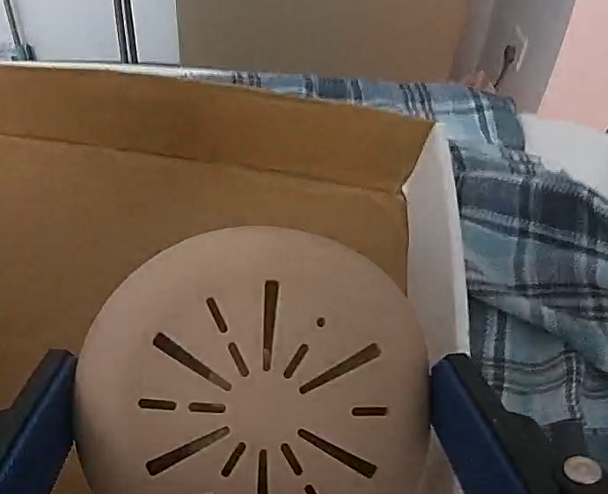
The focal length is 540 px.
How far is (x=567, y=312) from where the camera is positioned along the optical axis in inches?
7.61

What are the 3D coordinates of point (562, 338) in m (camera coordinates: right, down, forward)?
(0.099, 0.036, 0.188)

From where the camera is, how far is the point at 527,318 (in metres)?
0.196

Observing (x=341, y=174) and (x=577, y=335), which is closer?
(x=577, y=335)

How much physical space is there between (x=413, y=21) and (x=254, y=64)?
0.310 metres

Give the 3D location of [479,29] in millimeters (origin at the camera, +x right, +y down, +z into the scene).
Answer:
(514, -611, 1407)

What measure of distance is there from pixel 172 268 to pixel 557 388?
0.144 m

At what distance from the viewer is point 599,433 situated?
16.6 cm

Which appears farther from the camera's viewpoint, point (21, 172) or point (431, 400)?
point (21, 172)

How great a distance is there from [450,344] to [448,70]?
91.9cm

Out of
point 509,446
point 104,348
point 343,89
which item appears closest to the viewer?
point 509,446

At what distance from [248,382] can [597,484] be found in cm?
7.0

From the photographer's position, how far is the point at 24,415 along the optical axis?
0.280 feet

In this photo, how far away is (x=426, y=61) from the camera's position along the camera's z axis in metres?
0.948

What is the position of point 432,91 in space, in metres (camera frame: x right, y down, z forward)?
(0.076, -0.089, 0.301)

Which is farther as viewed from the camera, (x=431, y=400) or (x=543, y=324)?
(x=543, y=324)

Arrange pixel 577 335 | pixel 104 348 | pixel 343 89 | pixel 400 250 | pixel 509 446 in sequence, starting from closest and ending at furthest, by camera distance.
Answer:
pixel 509 446 < pixel 104 348 < pixel 577 335 < pixel 400 250 < pixel 343 89

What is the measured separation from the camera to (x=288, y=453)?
106mm

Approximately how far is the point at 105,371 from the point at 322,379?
4.5 cm

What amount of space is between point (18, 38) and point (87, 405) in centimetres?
175.4

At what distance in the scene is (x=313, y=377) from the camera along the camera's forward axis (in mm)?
111

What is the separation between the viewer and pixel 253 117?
0.703 ft

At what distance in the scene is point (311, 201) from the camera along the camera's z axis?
22.5 centimetres
